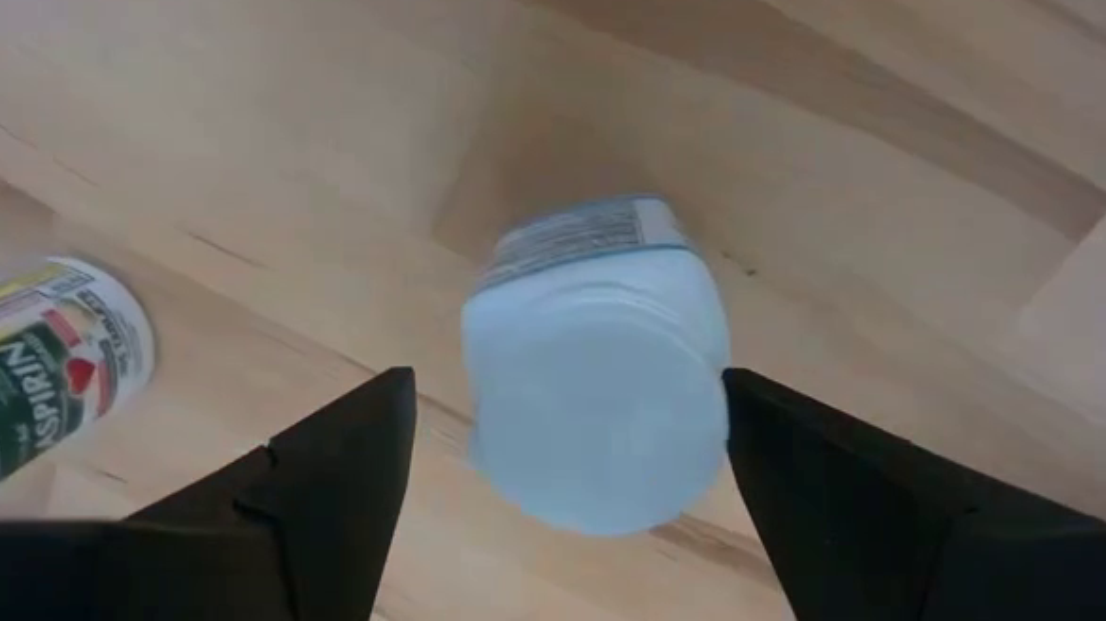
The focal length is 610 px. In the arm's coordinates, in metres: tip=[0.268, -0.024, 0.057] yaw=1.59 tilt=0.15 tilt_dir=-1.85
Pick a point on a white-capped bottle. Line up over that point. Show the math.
White-capped bottle: at (601, 380)
Where the gripper would land: (575, 391)
Error right in the image ≈ 0.005 m
Error up in the image ≈ 0.010 m
Image right, in the arm's axes = (cos(yaw), sin(yaw)) = (cos(1.59), sin(1.59)) = (-0.019, 1.000)
Image up, in the arm's axes = (-sin(yaw), cos(yaw)) = (-1.000, -0.019)
Move = error right × image right + error up × image up = 0.005 × (-0.019, 1.000) + 0.010 × (-1.000, -0.019) = (-0.010, 0.005) m
Target = tip + move = (0.268, -0.024) + (-0.010, 0.005) = (0.258, -0.019) m
Distance to move = √((-0.010)² + 0.005²) = 0.011 m
Lined up to begin with (within 0.02 m)? 0.011 < 0.02, so yes
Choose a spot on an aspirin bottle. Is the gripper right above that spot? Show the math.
Aspirin bottle: at (21, 395)
Where the gripper would land: (575, 391)
Error right in the image ≈ -0.133 m
Error up in the image ≈ -0.018 m
Image right, in the arm's axes = (cos(yaw), sin(yaw)) = (cos(1.59), sin(1.59)) = (-0.019, 1.000)
Image up, in the arm's axes = (-sin(yaw), cos(yaw)) = (-1.000, -0.019)
Move = error right × image right + error up × image up = -0.133 × (-0.019, 1.000) + (-0.018) × (-1.000, -0.019) = (0.021, -0.133) m
Target = tip + move = (0.268, -0.024) + (0.021, -0.133) = (0.289, -0.157) m
Distance to move = √(0.021² + (-0.133)²) = 0.135 m
Lined up (within 0.02 m)? 0.135 ≥ 0.02, so no
